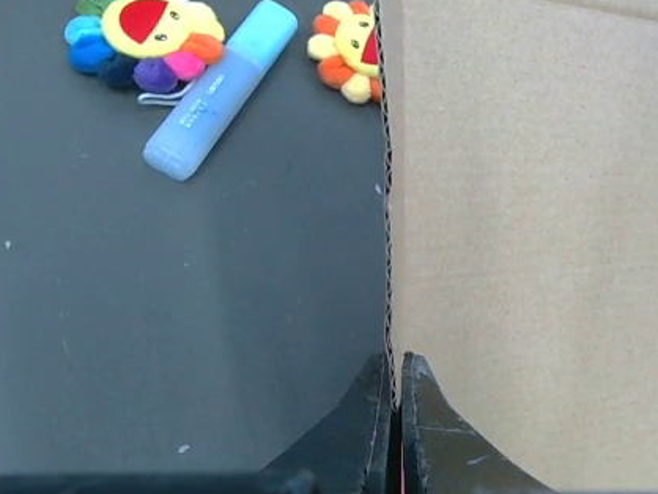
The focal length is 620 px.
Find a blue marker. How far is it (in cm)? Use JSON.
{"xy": [188, 134], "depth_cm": 27.5}
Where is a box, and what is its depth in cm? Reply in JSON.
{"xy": [635, 106], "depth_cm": 20.4}
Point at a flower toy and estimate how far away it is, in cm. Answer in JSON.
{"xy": [345, 43], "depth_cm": 32.9}
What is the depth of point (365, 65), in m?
0.330
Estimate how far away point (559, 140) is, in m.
0.191
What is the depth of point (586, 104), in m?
0.194
